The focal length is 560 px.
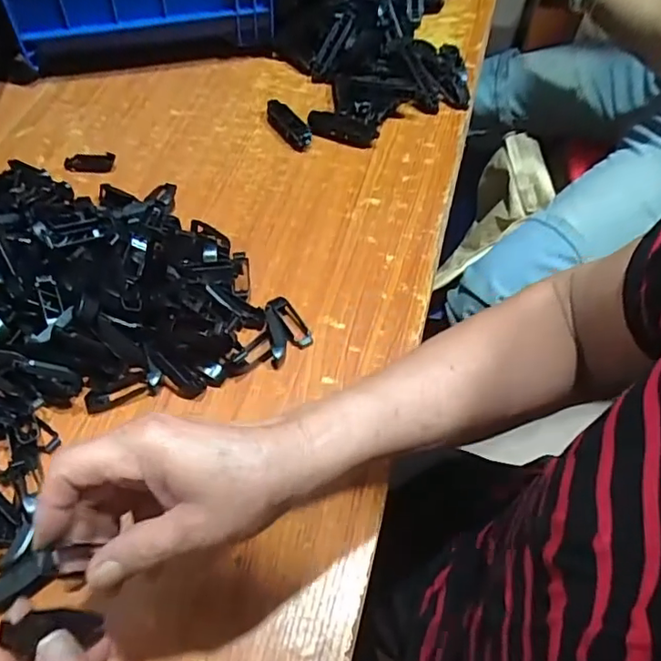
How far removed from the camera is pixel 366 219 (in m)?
0.552

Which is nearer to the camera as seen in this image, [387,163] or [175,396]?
[175,396]

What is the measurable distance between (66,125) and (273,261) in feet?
1.086

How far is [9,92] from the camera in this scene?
66.0cm

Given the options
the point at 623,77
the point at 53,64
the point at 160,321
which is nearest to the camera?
the point at 160,321

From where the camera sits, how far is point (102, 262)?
1.493ft

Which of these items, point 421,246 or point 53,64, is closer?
point 421,246

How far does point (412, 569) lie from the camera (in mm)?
459

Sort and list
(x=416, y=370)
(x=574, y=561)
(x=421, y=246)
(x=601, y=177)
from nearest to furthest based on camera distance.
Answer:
(x=574, y=561), (x=416, y=370), (x=421, y=246), (x=601, y=177)

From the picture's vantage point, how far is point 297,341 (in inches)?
18.16

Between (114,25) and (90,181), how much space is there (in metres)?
0.211

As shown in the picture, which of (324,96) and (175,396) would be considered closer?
(175,396)

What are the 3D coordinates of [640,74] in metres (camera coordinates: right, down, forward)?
(0.400, -0.330, 0.836)

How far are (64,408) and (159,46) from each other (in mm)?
480

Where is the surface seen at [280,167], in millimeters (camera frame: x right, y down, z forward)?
(-54, -166, 598)

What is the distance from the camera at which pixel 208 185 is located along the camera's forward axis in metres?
0.584

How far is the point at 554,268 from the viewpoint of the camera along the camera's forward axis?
0.735 m

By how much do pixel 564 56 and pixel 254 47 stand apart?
47.4cm

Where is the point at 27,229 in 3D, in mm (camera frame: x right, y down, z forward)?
(-263, -87, 469)

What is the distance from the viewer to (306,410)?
11.73 inches

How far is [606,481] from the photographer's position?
0.886 ft

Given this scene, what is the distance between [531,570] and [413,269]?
0.291 metres

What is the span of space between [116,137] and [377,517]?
50.7 cm
